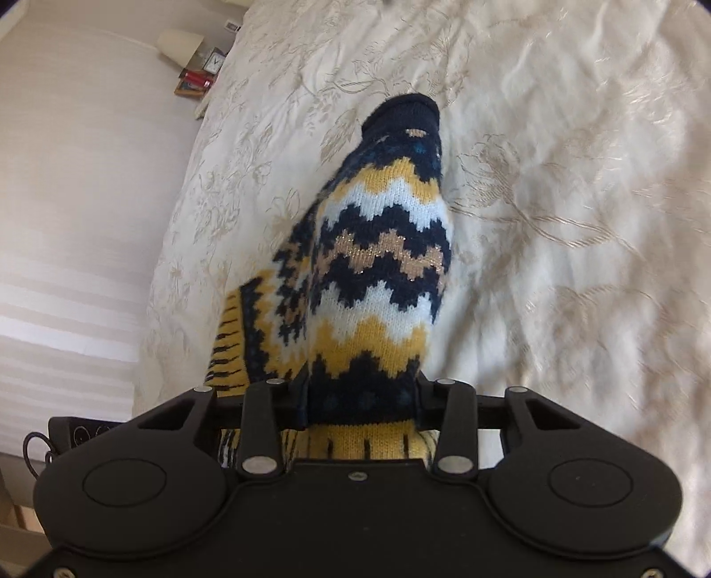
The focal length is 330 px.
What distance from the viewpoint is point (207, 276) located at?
399 mm

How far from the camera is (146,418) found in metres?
0.068

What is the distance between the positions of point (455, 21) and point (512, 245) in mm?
207

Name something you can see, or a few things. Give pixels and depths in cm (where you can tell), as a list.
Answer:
- embroidered cream bedspread (556, 178): 13.2 cm
- nightstand (196, 85): 122.9 cm
- sweater (382, 276)

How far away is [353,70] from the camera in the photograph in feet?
0.905

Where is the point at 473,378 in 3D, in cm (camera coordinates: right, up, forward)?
(5.2, -3.9, 14.2)

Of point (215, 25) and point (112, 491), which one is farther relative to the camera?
point (215, 25)

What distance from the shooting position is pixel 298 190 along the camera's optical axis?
0.285 meters

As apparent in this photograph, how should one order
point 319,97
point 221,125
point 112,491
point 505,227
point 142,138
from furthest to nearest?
1. point 142,138
2. point 221,125
3. point 319,97
4. point 505,227
5. point 112,491

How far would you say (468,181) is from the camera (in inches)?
6.62

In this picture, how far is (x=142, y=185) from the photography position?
3.903 ft

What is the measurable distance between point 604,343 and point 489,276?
0.064 metres

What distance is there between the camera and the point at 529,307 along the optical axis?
128 millimetres

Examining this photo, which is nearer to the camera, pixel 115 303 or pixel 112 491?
pixel 112 491

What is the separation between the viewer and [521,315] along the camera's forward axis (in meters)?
0.130

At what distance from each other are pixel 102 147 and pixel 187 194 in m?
1.036

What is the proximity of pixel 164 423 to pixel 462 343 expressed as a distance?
0.128m

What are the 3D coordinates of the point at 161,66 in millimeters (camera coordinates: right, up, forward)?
(-1053, 1195, 1220)
